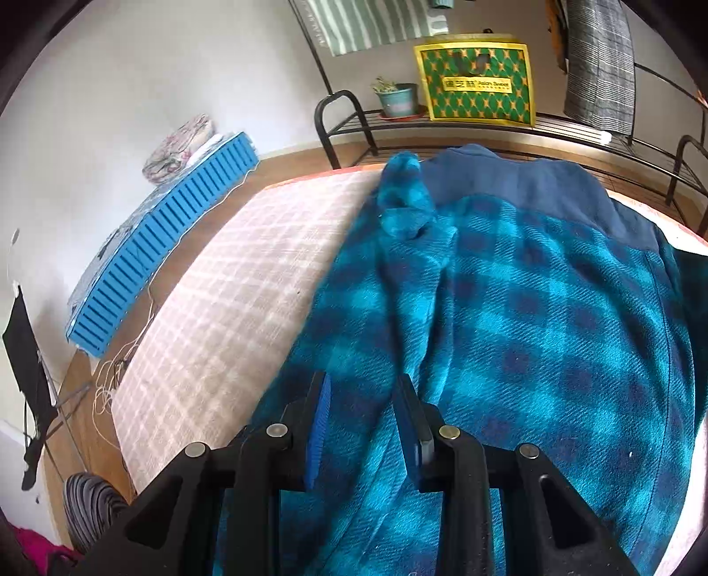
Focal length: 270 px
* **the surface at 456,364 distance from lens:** 178 mm.
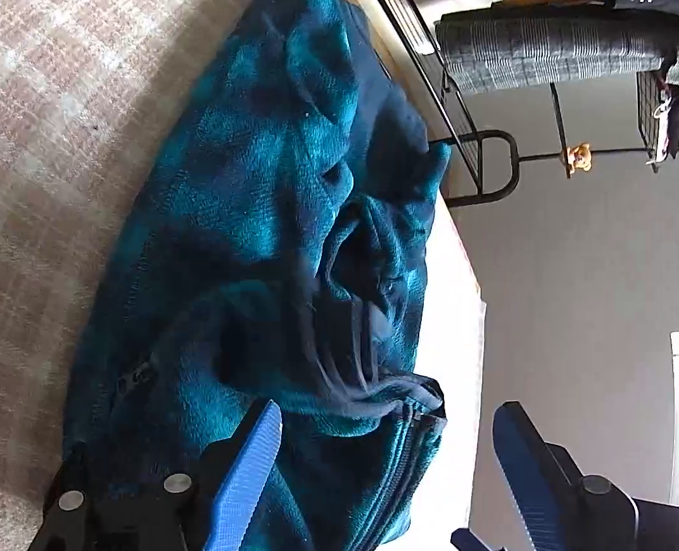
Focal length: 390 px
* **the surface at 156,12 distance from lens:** 180 mm.
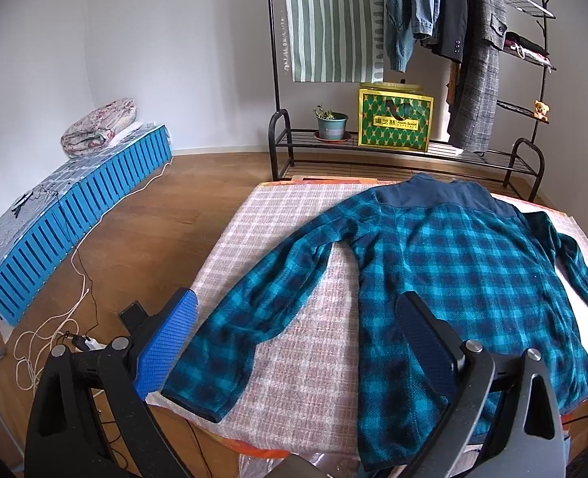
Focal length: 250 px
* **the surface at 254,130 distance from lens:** 1537 mm.
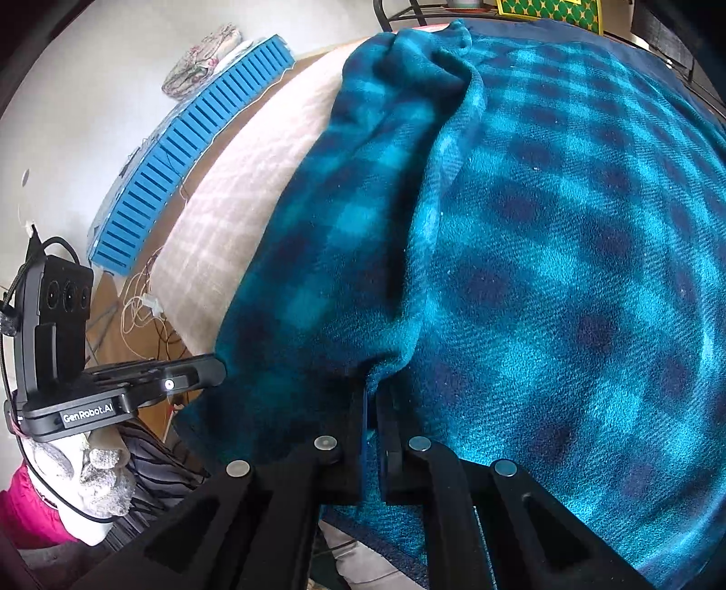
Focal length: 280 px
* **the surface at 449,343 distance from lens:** 114 mm.
